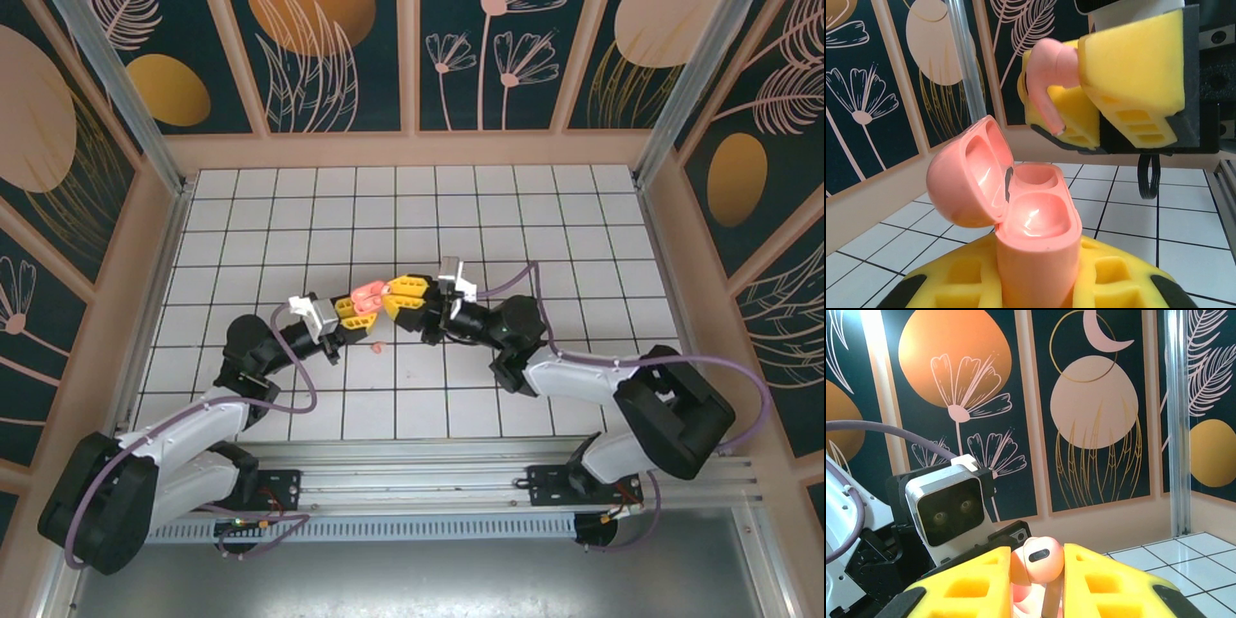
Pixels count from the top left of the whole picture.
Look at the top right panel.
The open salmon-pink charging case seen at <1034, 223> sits 7 centimeters from the camera.
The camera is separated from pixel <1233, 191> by 52 centimeters.
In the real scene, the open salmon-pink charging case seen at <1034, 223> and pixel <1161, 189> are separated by 58 centimeters, point to point.
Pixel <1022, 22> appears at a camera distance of 74 centimeters.
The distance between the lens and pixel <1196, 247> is 40 centimeters.
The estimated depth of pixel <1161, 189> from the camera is 56 centimeters.
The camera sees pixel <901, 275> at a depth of 43 centimeters.
